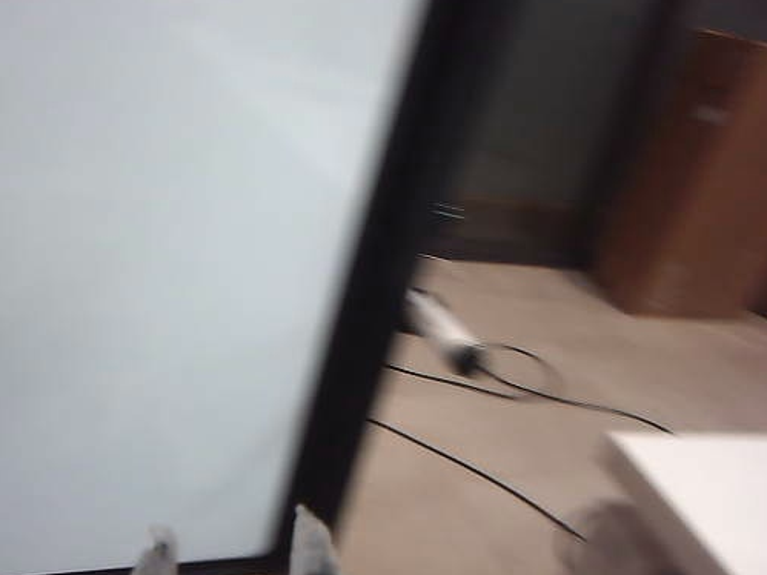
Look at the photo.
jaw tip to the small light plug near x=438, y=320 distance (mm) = 242
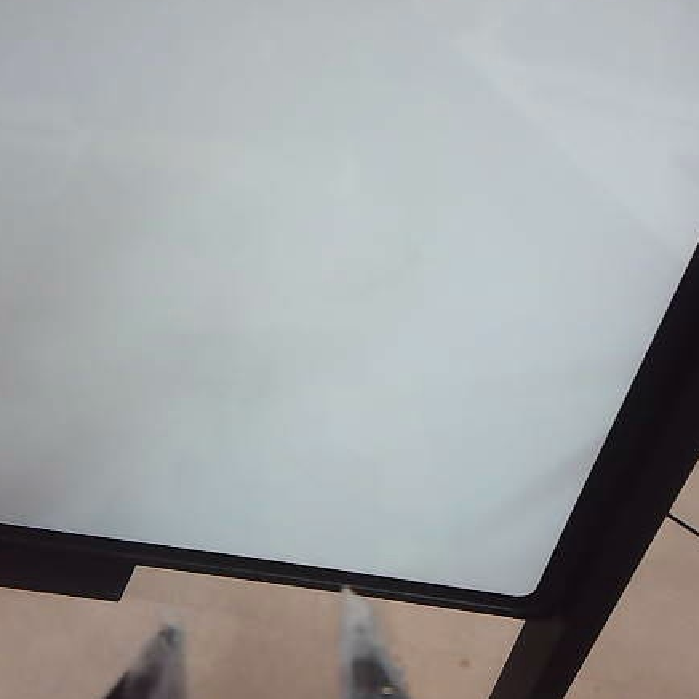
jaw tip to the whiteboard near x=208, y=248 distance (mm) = 212
